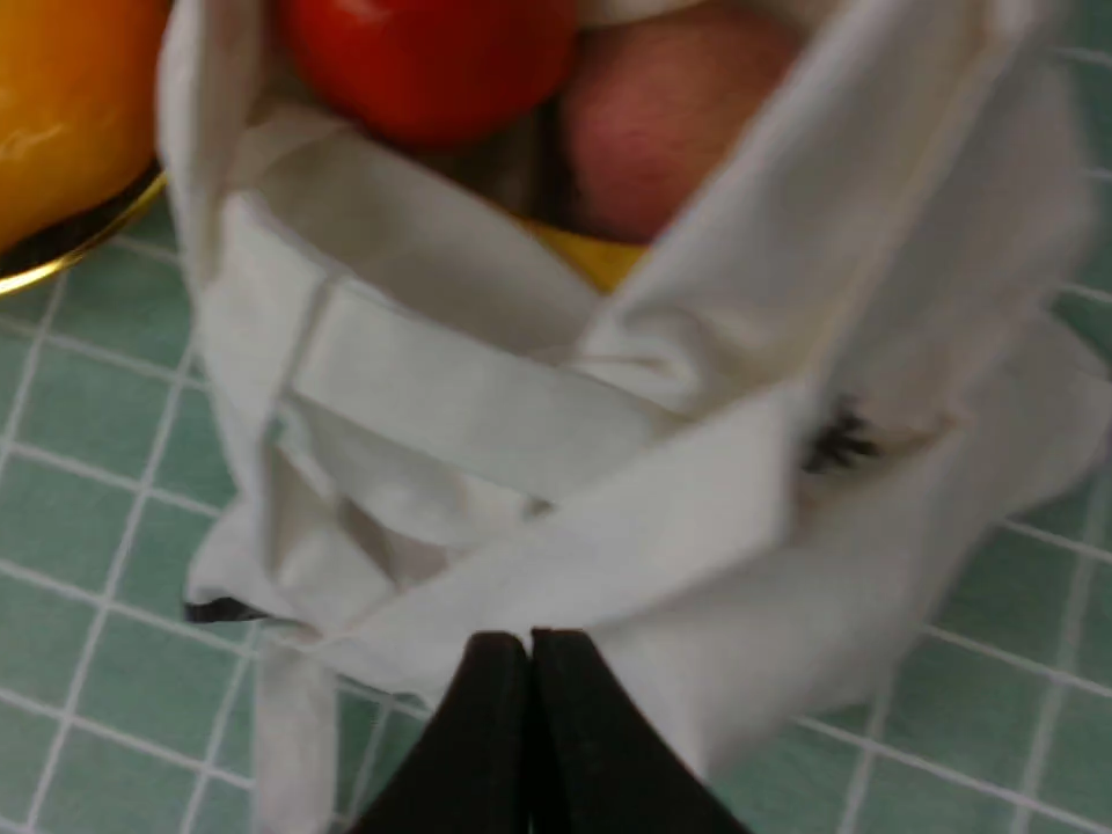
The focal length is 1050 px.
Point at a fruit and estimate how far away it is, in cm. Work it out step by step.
Position in the image: (432, 67)
Endpoints: (301, 75), (567, 75)
Span in pixels = 567 - 301 = 266 px
Physical span ~ 6.9 cm
Depth = focal length * physical span / span in pixels = 1050 * 6.9 / 266 = 27.2 cm
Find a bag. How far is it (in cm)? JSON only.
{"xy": [695, 467], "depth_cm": 20.3}
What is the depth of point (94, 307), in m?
0.358
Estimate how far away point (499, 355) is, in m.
0.208
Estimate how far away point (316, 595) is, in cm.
28.1
